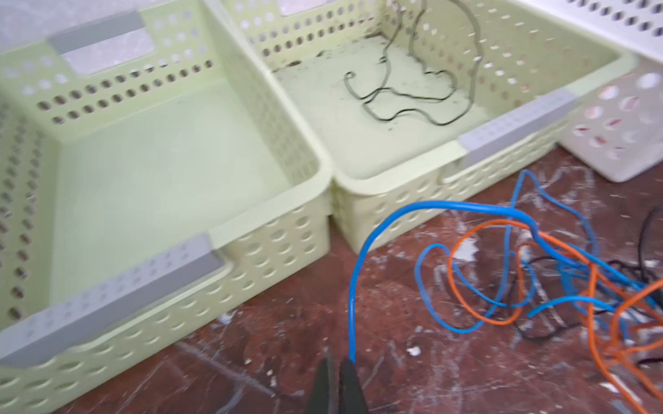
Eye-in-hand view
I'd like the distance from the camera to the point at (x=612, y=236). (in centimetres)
19.2

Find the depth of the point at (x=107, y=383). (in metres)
0.166

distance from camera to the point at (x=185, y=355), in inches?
6.8

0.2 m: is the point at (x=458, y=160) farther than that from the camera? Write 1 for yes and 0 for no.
0

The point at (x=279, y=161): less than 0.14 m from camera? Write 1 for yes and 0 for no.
0

